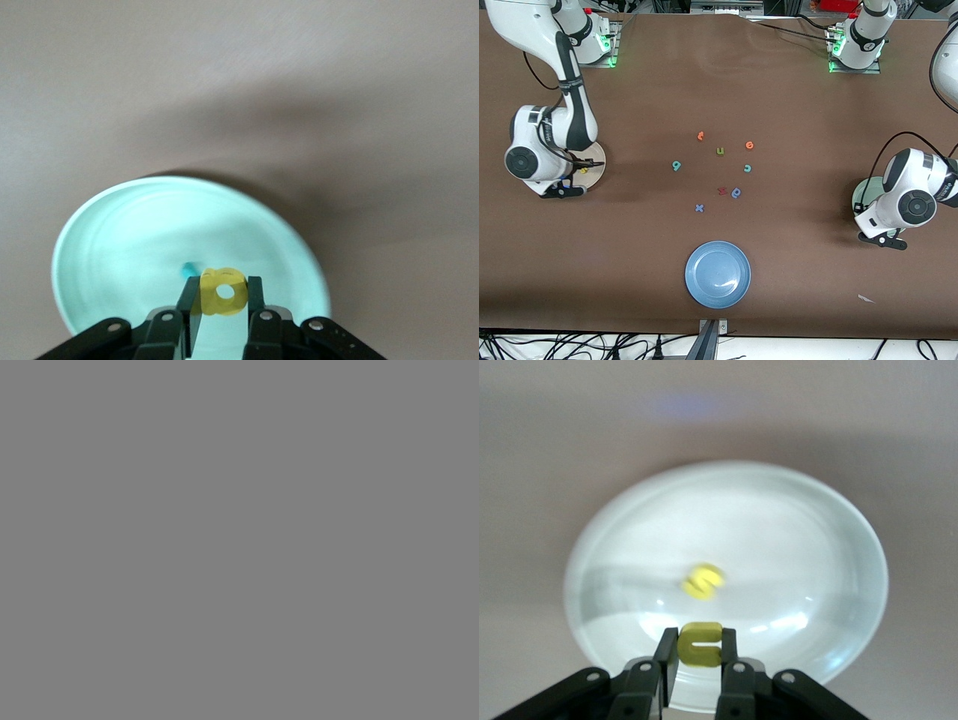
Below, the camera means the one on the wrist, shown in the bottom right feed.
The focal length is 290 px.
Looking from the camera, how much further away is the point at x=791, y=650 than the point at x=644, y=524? 5.3 centimeters.
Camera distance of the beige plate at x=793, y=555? 18.8 centimeters.
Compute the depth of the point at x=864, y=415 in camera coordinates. 15.6 centimeters.
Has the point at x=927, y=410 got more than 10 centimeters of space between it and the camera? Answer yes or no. Yes.
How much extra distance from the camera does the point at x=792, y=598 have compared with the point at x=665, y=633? 5.4 centimeters.
